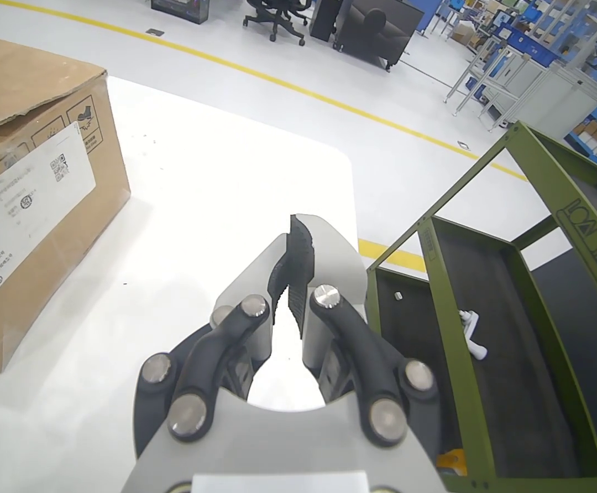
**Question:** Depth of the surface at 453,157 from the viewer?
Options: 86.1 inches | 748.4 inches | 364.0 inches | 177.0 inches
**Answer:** 86.1 inches

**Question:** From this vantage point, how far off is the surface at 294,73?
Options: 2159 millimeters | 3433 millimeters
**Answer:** 2159 millimeters

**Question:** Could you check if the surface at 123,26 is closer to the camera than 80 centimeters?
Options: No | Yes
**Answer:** No

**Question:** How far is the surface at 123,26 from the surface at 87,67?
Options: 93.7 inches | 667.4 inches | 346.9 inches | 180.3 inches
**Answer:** 93.7 inches

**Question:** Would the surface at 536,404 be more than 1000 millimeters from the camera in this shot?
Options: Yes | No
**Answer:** No

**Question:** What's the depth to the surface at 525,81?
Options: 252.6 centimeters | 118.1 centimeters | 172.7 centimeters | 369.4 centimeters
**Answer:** 252.6 centimeters

